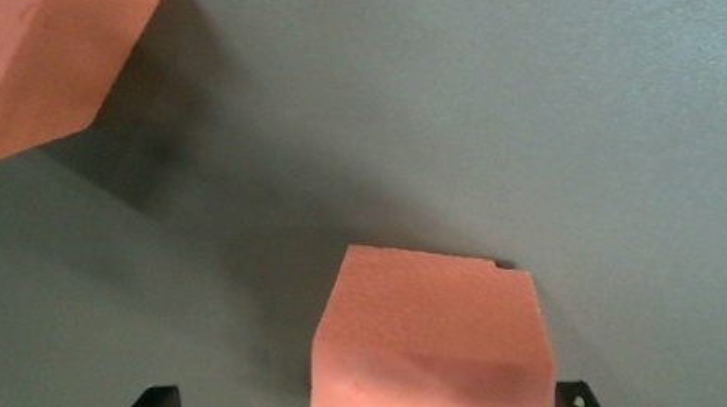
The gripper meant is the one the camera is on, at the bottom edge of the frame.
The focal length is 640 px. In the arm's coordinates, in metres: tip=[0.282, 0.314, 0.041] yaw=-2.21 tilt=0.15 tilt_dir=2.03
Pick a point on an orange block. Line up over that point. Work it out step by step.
Orange block: pixel (20, 4)
Spot straight below the gripper: (369, 391)
Offset right in the picture ≈ -0.069 m
Offset up in the picture ≈ 0.098 m
Picture right, in the arm's axes = (cos(yaw), sin(yaw)) = (cos(-2.21), sin(-2.21)) = (-0.597, -0.803)
Picture up, in the arm's axes = (-sin(yaw), cos(yaw)) = (0.803, -0.597)
Move = offset right × picture right + offset up × picture up = -0.069 × (-0.597, -0.803) + 0.098 × (0.803, -0.597) = (0.120, -0.003) m
New position = tip + move = (0.282, 0.314) + (0.120, -0.003) = (0.402, 0.311) m
Length of the move = √(0.120² + (-0.003)²) = 0.120 m
Lined up before the move (within 0.02 m)? 0.120 ≥ 0.02, so no
